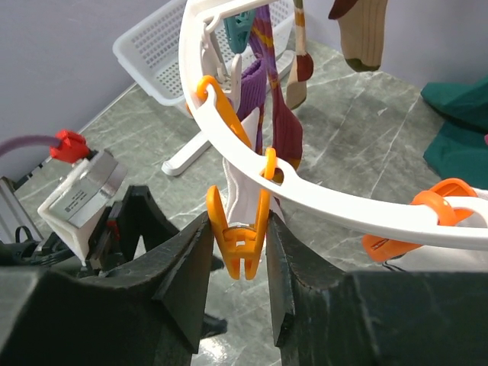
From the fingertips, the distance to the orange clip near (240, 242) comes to 1.3 centimeters.
